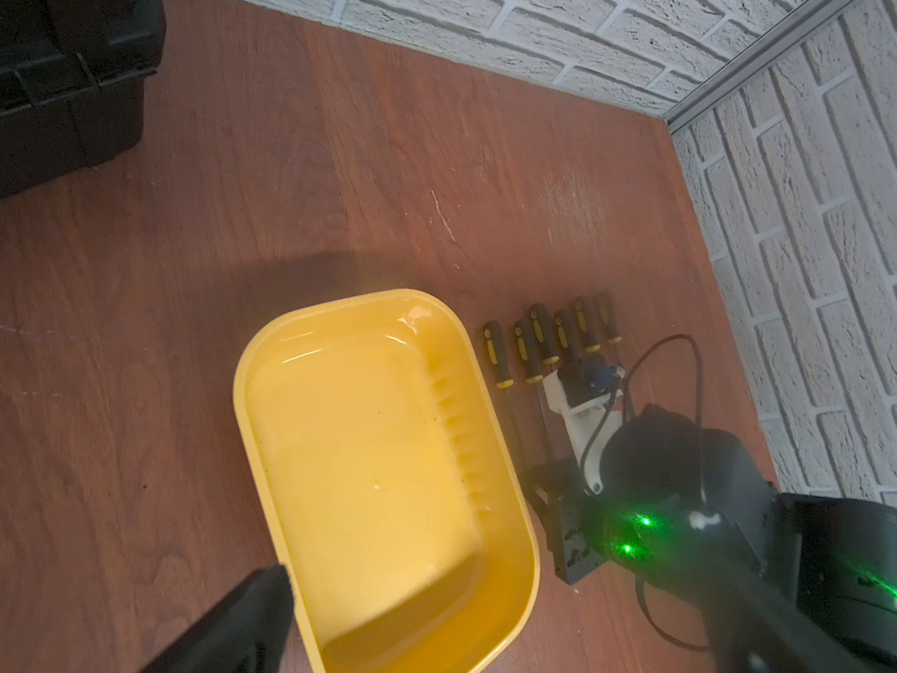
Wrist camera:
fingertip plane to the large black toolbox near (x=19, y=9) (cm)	16.0
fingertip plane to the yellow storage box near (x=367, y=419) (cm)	21.8
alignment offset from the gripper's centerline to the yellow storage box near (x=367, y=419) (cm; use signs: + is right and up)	-10.6, -13.2
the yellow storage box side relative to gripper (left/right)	left
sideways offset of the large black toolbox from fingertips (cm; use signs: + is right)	-20.3
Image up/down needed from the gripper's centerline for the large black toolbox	up
